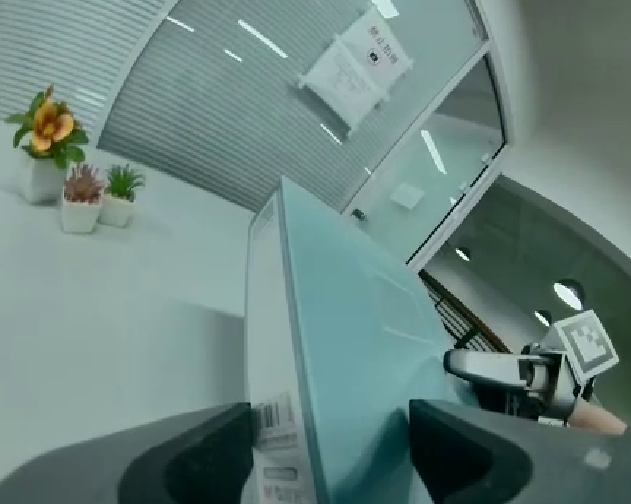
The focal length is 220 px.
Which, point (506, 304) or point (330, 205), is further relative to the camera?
point (506, 304)

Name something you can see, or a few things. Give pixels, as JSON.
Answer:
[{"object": "box", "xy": [341, 344]}]

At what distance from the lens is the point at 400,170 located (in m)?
2.048

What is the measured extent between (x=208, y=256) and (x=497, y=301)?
6.689 metres

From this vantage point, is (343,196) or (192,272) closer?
(192,272)

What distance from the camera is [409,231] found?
1.840 metres

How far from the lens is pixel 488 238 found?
4547 mm

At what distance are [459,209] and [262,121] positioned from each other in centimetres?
159.2

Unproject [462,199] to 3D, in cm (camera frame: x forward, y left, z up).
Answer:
(160.1, -117.4, 47.0)

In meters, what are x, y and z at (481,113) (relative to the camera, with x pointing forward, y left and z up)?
(1.363, -1.231, 1.136)

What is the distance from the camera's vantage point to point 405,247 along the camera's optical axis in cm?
182.6

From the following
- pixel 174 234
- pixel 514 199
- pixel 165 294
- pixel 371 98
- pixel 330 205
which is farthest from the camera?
pixel 514 199

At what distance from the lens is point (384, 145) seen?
1064 millimetres

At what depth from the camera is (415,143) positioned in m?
1.983

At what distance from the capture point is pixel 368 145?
1034 mm

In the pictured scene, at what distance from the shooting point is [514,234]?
3.719 m

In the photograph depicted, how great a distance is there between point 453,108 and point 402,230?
3.823 feet

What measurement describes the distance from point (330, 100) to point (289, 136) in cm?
22.3
